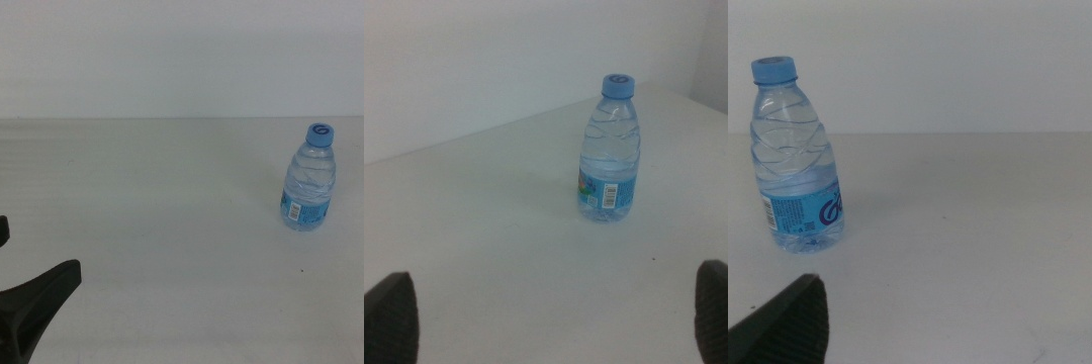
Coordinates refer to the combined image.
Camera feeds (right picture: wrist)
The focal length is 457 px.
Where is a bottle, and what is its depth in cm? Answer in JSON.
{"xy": [797, 157], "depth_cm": 36.4}
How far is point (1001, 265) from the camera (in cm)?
38.4
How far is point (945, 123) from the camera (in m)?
0.648
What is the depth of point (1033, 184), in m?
0.511
